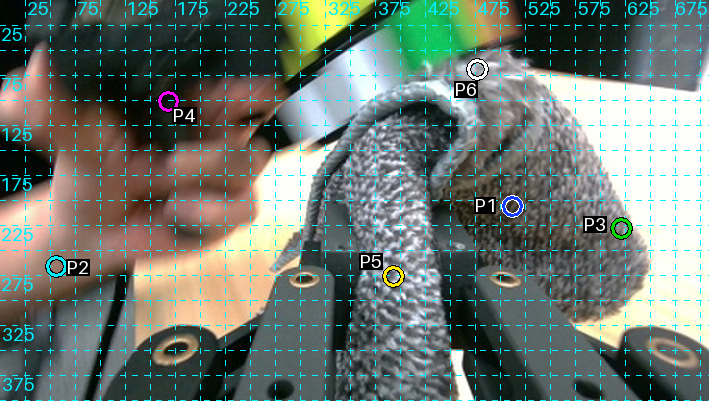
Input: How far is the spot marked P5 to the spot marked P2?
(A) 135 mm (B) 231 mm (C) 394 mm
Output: B
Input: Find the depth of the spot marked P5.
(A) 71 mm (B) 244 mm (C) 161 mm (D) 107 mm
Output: A
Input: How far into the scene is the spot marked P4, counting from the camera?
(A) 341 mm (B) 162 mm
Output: B
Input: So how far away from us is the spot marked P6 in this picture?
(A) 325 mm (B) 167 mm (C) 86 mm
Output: C
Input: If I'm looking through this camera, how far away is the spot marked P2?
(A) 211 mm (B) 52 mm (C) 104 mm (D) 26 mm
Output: A
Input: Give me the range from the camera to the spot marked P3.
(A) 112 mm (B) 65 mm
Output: A
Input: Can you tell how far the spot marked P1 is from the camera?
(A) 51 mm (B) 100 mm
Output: B
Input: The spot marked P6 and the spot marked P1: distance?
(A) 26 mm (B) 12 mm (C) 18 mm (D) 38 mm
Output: D
